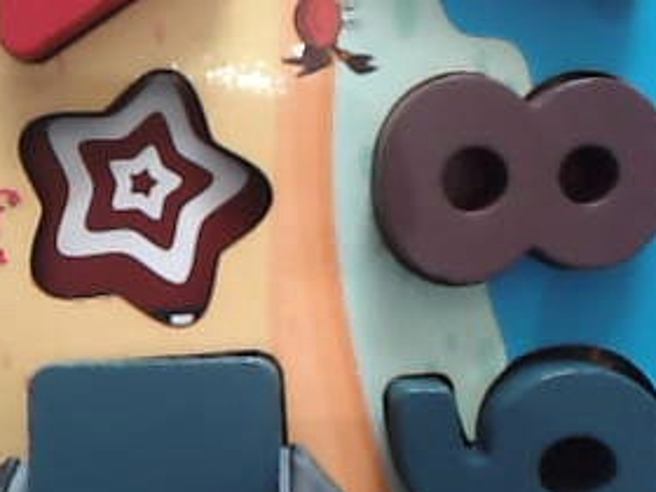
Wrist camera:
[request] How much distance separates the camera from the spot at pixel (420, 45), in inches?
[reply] 5.8 inches.
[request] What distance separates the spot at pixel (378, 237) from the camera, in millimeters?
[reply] 148 millimeters.
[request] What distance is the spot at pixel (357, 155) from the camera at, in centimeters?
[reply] 14.7 centimeters.
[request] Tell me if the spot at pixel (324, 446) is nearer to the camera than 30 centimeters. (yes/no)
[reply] Yes.
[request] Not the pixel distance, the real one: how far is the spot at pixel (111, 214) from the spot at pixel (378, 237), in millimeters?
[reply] 37 millimeters.
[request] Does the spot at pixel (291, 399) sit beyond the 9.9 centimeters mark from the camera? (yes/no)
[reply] Yes.
